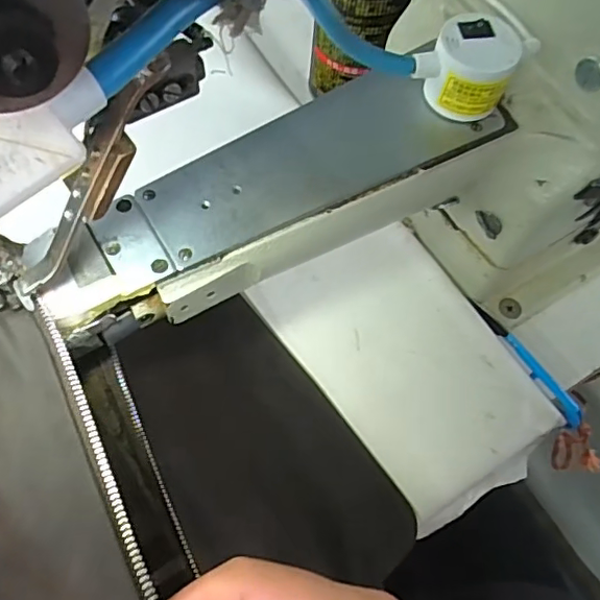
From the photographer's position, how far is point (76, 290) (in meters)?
0.223

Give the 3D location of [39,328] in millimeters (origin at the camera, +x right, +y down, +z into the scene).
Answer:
(-95, 10, 211)

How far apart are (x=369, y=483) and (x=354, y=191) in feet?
0.549

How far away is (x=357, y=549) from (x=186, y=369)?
0.133 m

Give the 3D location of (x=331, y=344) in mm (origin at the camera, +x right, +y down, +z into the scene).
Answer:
(20, 28, 367)

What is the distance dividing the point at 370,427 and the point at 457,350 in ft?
0.242

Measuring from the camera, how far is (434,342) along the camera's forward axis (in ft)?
1.197

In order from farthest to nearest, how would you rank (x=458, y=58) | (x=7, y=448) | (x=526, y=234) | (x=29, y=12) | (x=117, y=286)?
1. (x=526, y=234)
2. (x=458, y=58)
3. (x=117, y=286)
4. (x=7, y=448)
5. (x=29, y=12)

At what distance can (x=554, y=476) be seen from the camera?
2.519 ft

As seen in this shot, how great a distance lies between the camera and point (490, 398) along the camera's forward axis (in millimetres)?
350

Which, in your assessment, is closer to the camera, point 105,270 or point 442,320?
point 105,270

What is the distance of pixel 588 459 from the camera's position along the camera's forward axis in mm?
369

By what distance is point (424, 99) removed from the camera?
27.5cm

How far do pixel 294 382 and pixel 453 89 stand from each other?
0.184 meters

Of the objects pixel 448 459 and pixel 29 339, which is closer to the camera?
pixel 29 339

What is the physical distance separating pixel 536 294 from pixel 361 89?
8.22 inches

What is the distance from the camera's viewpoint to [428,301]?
1.239 feet

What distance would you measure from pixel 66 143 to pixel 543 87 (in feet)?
0.793

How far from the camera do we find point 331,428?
1.111ft

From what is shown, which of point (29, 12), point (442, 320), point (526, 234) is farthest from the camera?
point (442, 320)

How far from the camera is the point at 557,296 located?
407 millimetres

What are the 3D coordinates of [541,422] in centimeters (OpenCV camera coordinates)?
(14.7, 7.4, 35.4)

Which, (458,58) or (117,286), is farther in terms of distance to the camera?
(458,58)
